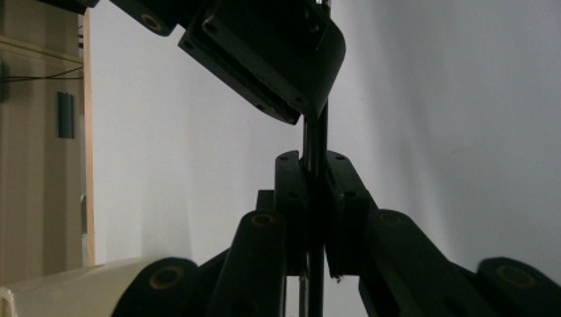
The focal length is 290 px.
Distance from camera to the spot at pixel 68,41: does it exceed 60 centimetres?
Yes.
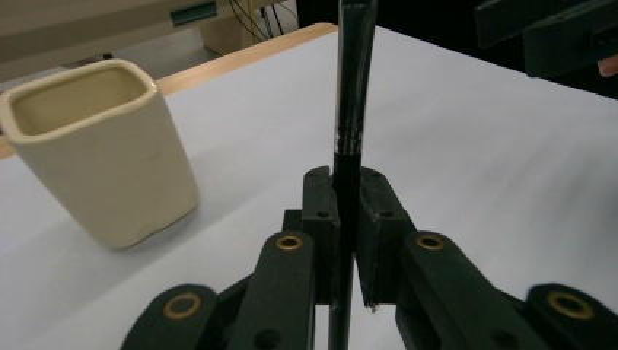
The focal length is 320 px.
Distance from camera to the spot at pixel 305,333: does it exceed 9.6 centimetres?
No.
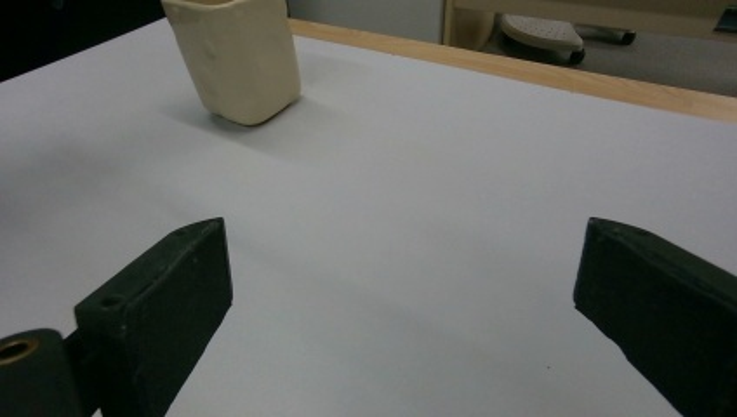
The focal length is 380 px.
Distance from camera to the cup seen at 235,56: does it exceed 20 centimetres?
Yes.
